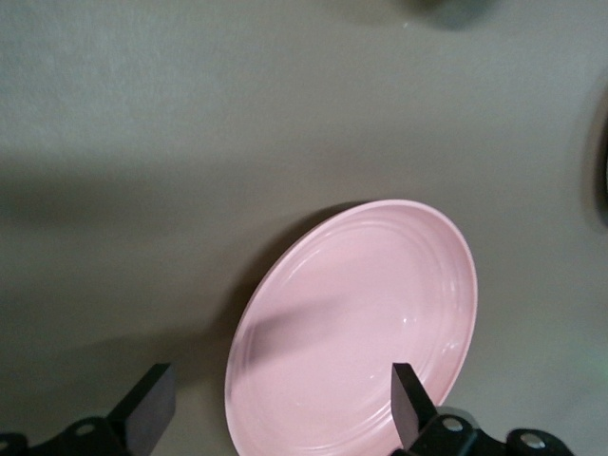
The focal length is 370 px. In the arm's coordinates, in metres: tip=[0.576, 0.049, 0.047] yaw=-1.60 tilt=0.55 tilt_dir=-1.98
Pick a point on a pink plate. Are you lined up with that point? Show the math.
Pink plate: at (374, 292)
Where the gripper would land: (248, 327)
Gap right in the picture ≈ 0.095 m
Gap up in the picture ≈ -0.006 m, after correcting for the viewing angle (in raw pixels, the point is above the landing spot)
Picture right, in the arm's axes = (cos(yaw), sin(yaw)) = (cos(-1.60), sin(-1.60)) = (-0.029, -1.000)
Picture up, in the arm's axes = (-sin(yaw), cos(yaw)) = (1.000, -0.029)
Move = gap right × picture right + gap up × picture up = 0.095 × (-0.029, -1.000) + (-0.006) × (1.000, -0.029) = (-0.009, -0.095) m
New position = tip + move = (0.576, 0.049) + (-0.009, -0.095) = (0.567, -0.046) m
Distance to move = √((-0.009)² + (-0.095)²) = 0.095 m
Lined up (within 0.02 m)? 0.095 ≥ 0.02, so no
